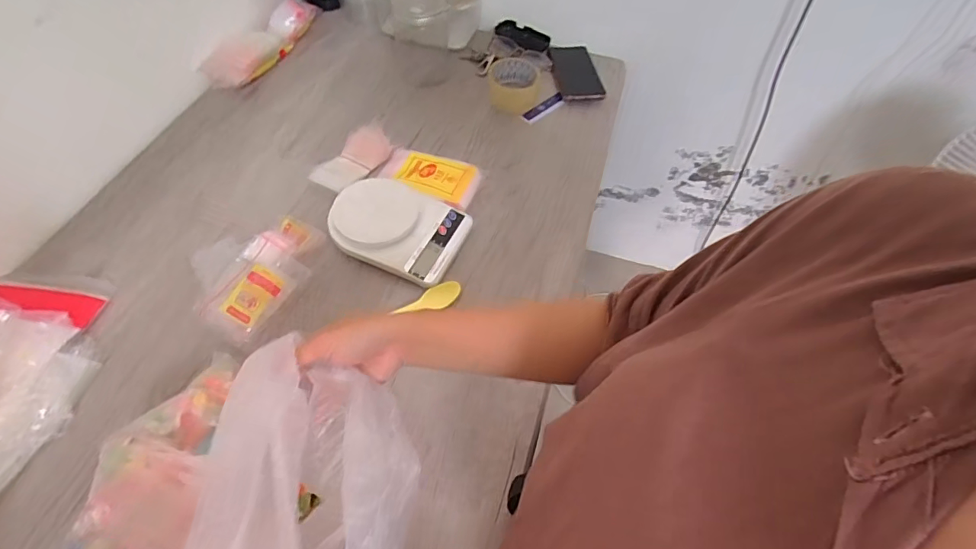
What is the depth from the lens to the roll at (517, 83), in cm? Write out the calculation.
Opposite edges: (513, 57), (513, 115)
True span across the view ≈ 10.1 cm
Span in the image = 115 - 57 = 58 px
Focal length ≈ 480 px
Distance from the camera = focal length · true span / span in the image = 480 · 10.1 / 58 = 83.6 cm
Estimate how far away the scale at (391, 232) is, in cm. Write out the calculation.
Opposite edges: (334, 199), (455, 257)
True span across the view ≈ 17.8 cm
Span in the image = √((455 - 334)² + (257 - 199)²) = 134 px
Distance from the camera = focal length · true span / span in the image = 480 · 17.8 / 134 = 63.8 cm
